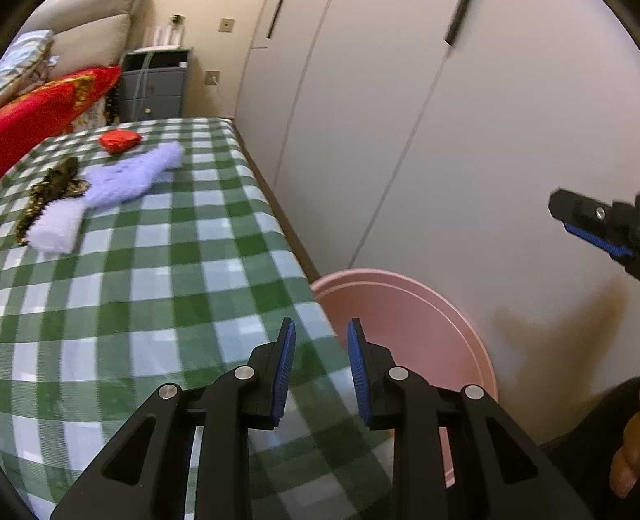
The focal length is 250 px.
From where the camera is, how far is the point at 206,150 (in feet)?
1.125

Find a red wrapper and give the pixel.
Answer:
(118,140)

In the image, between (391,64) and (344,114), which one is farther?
(344,114)

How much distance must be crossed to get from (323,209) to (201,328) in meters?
0.441

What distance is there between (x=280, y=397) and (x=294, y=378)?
0.074 m

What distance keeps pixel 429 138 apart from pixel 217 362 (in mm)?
350

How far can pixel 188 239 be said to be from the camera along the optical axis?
203mm

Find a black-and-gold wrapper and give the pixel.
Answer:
[49,190]

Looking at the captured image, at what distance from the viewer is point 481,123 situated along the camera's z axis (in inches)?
8.87

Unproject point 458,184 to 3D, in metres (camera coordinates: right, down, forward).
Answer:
(0.173, -0.094, 0.274)

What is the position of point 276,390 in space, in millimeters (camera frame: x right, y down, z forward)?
(-14, 42, 74)

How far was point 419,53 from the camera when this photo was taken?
264 millimetres

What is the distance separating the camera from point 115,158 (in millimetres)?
268

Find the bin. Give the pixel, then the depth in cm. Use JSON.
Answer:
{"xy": [408, 310], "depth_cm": 31.6}

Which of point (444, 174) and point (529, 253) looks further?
point (444, 174)

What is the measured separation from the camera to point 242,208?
256 millimetres

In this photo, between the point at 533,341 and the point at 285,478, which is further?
the point at 533,341

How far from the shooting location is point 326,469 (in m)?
0.104

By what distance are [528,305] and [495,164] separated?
0.163 m

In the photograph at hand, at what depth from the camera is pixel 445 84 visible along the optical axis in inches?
9.81

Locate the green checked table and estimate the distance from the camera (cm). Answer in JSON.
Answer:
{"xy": [157, 281], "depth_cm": 16.2}
